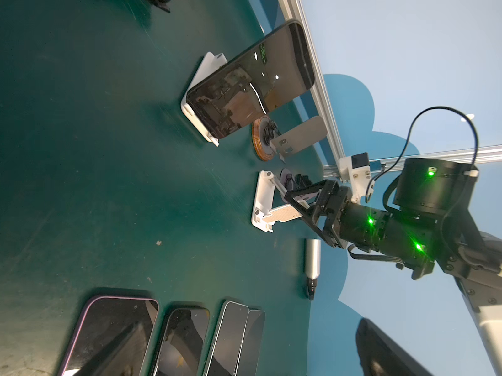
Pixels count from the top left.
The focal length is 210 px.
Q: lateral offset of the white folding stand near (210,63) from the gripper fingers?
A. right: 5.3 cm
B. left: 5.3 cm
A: B. left: 5.3 cm
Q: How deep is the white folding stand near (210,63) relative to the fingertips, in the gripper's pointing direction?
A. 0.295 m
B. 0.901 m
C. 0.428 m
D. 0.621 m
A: A. 0.295 m
